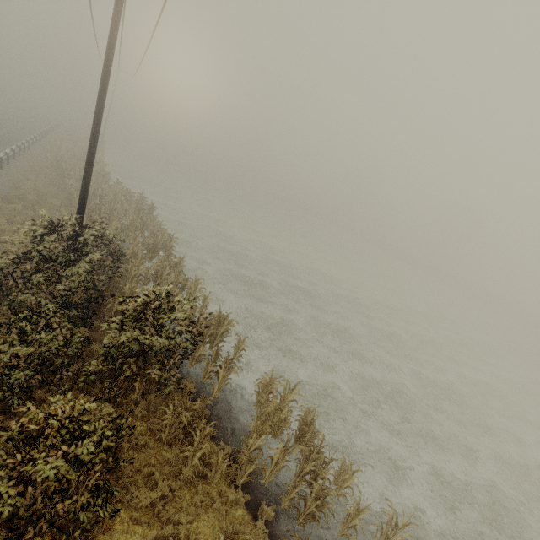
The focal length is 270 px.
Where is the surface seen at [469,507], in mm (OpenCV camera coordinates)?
(7252, 8632, 9812)

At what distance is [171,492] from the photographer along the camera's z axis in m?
6.72

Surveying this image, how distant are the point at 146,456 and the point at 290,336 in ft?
31.3

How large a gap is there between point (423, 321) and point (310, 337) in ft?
56.8

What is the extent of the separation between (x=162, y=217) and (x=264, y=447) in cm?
2278

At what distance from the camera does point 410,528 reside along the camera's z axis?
8.33 m

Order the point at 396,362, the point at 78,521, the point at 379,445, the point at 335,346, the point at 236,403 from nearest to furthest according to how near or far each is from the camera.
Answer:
the point at 78,521, the point at 236,403, the point at 379,445, the point at 335,346, the point at 396,362

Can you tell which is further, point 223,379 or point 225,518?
point 223,379

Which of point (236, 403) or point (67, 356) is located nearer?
point (67, 356)

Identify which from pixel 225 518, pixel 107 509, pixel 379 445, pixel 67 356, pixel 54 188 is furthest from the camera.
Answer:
pixel 54 188

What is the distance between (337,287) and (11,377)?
24.1 metres

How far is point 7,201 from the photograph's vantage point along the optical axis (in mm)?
16312

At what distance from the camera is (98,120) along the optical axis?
29.7 feet

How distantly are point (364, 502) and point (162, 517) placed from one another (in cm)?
612

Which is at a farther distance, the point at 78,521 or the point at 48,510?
the point at 78,521

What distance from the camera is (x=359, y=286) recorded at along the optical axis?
30.2 m

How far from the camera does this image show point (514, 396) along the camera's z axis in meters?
19.7

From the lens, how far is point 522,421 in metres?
16.9

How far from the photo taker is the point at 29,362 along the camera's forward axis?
6836 millimetres

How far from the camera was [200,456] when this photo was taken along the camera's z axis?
6895mm
